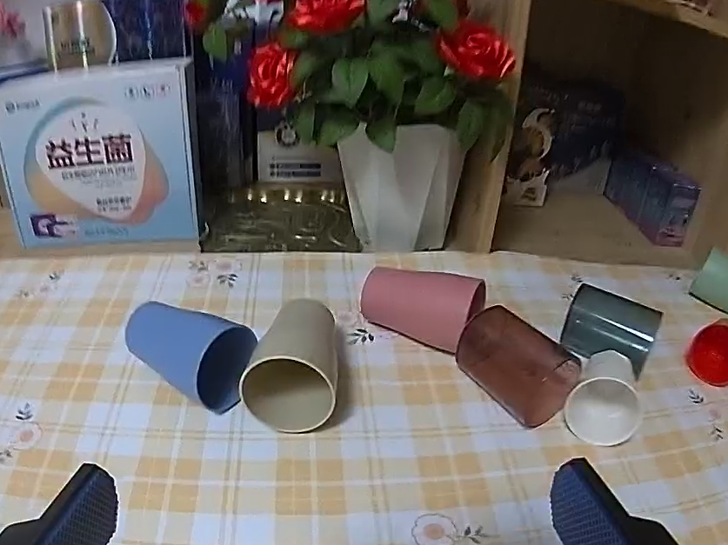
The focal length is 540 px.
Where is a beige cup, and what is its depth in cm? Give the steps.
Pixel: (287, 394)
Edge pixels: (289, 302), (289, 432)
Apparent size = 432 − 302 = 130 px
Actual size ≈ 11.1 cm
Distance = focal length × actual size ÷ apparent size = 540 × 11.1 ÷ 130 = 46.1 cm
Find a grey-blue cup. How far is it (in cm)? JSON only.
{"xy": [601, 319], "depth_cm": 46.9}
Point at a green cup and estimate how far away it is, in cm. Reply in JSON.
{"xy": [722, 284], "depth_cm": 56.1}
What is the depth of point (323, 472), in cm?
38.8
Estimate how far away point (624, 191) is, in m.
0.852
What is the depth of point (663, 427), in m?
0.423
